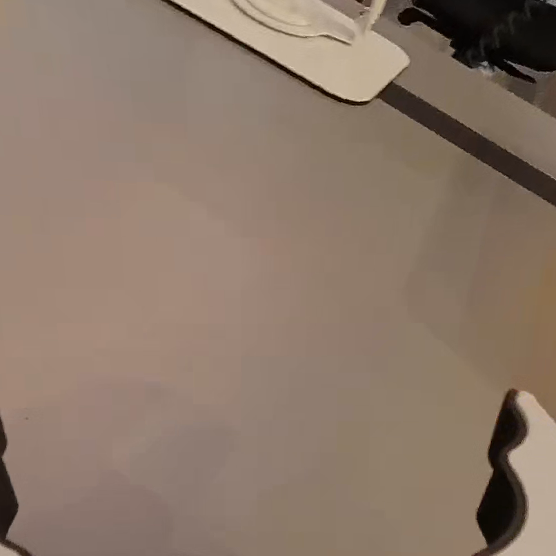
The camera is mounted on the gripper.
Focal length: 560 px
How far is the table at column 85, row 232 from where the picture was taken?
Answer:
Estimated at 27.6 cm.
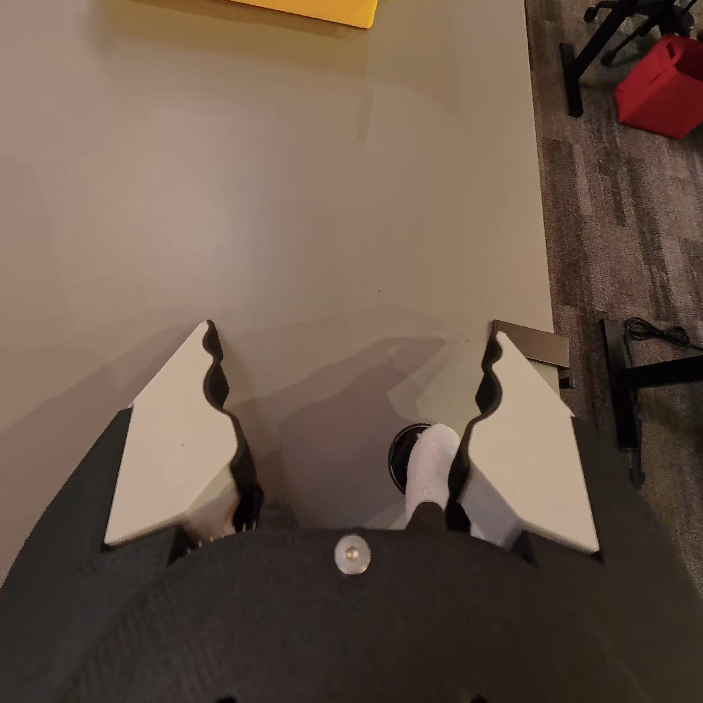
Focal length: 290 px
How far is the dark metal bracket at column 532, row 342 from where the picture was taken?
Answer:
Estimated at 17.0 cm.
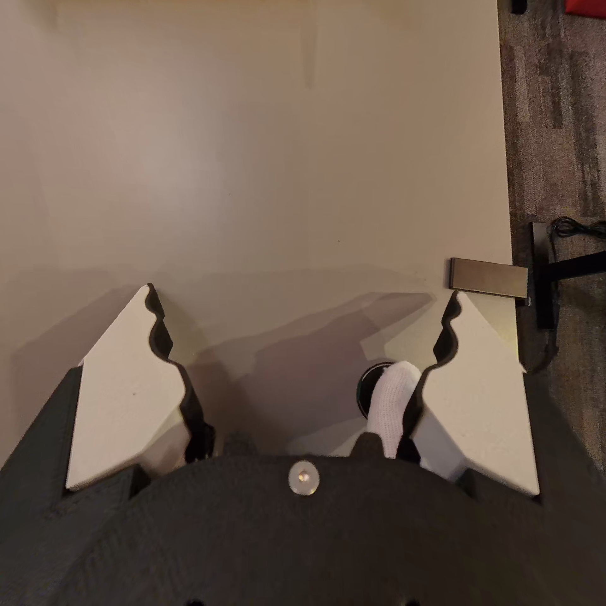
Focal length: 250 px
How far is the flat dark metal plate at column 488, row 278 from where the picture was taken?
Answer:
Estimated at 15.6 cm.
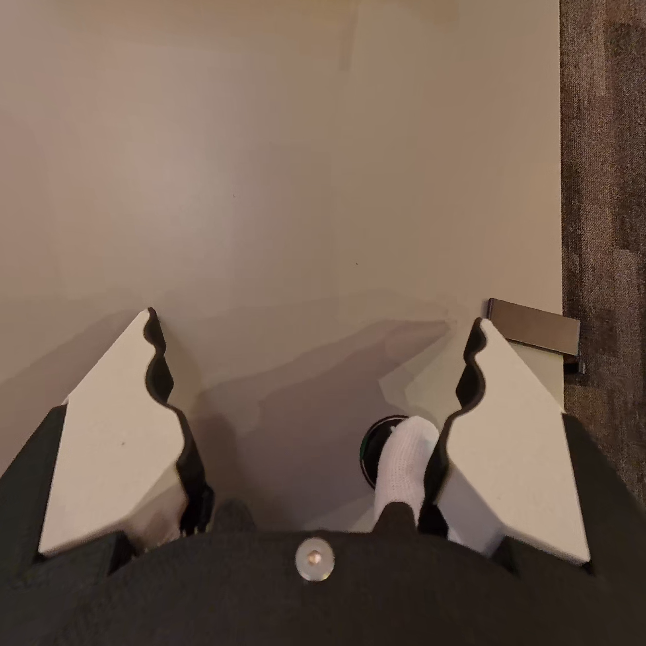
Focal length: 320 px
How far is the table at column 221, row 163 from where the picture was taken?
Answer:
Estimated at 15.7 cm.
